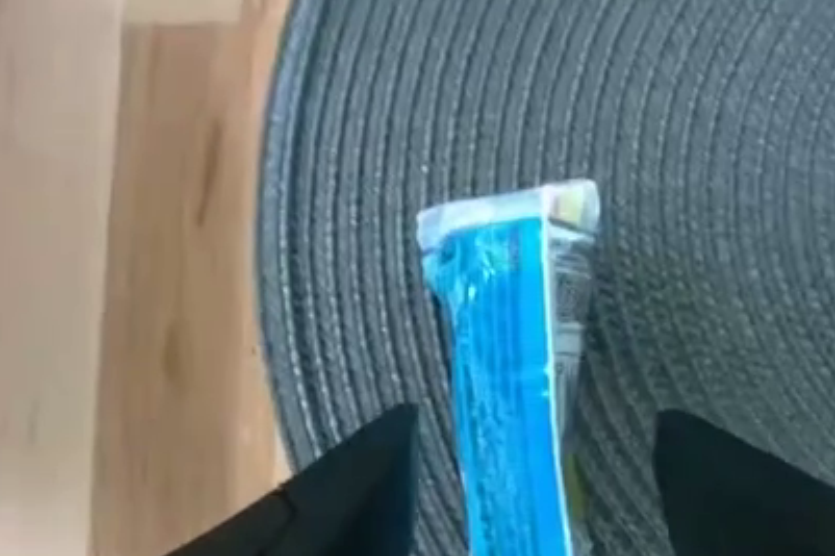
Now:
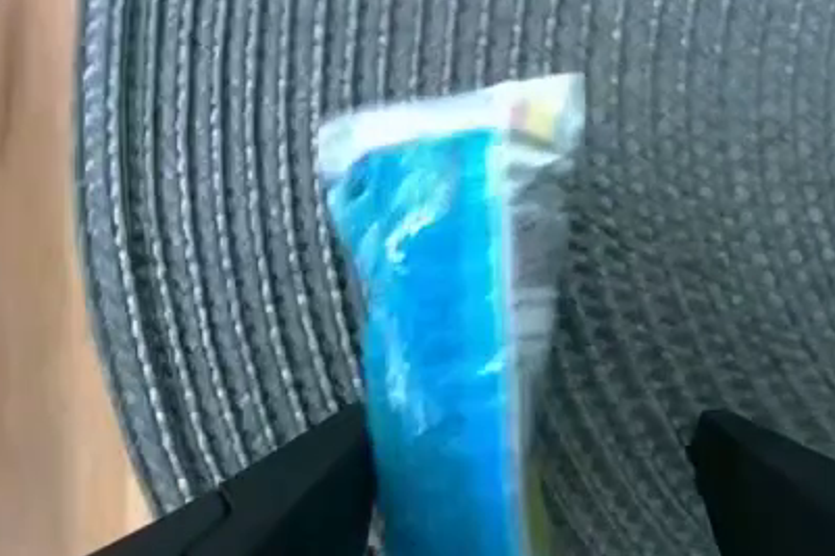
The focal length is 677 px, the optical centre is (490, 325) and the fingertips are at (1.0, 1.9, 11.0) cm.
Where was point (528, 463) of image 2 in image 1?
[565, 445]
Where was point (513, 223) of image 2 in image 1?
[555, 279]
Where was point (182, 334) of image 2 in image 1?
[322, 347]
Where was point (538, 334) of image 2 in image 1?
[573, 353]
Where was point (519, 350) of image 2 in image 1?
[560, 363]
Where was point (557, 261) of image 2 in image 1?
[585, 305]
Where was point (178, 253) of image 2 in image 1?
[322, 289]
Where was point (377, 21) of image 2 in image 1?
[468, 133]
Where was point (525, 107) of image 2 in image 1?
[560, 201]
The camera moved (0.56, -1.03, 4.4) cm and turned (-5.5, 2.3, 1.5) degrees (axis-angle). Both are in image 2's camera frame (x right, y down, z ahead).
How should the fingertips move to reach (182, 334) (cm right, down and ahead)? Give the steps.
In image 1: (322, 347)
Lens distortion: small
Corrected for the turn = (322, 347) rotated by (5.5, -2.3, -1.5) degrees = (292, 287)
Disparity in x = 292 - 182 = 110 px
Pixels from centre = 292 - 490 = -198 px
Depth = (focal length * move right - pixels from centre * move ahead) / disparity = (677 * 0.56 - (-198) * 4.4) / 110 = (379.12 - (-871.2)) / 110 = 1250.32 / 110 = 11.4 cm
Right of the camera = (x - centre x) * depth / focal length = (182 - 490) * 11.4 / 677 = -5.2 cm
Down from the camera = (y - centre y) * depth / focal length = (334 - 325) * 11.4 / 677 = 0.2 cm
Offset = (right, down, depth) - fingertips = (-5.2, 0.2, 11.4) - (1.0, 1.9, 11.0) = (-6.2, -1.7, 0.4) cm
Would closing now pinch that exact spot? no
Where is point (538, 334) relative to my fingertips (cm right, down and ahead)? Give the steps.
In image 1: (573, 353)
Lens distortion: small
Corrected for the turn = (573, 353) rotated by (5.5, -2.3, -1.5) degrees = (545, 286)
Disparity in y = 286 - 334 = -48 px
Pixels from centre = 286 - 325 = -39 px
Depth = (focal length * move down - pixels from centre * move ahead) / disparity = (677 * (-1.03) - (-39) * 4.4) / (-48) = (-697.31 - (-171.6)) / (-48) = -525.71 / (-48) = 11.0 cm
Right of the camera = (x - centre x) * depth / focal length = (538 - 490) * 11.0 / 677 = 0.8 cm
Down from the camera = (y - centre y) * depth / focal length = (334 - 325) * 11.0 / 677 = 0.1 cm
Offset = (right, down, depth) - fingertips = (0.8, 0.1, 11.0) - (1.0, 1.9, 11.0) = (-0.2, -1.8, 0.0) cm
Would closing now pinch that exact spot? maybe
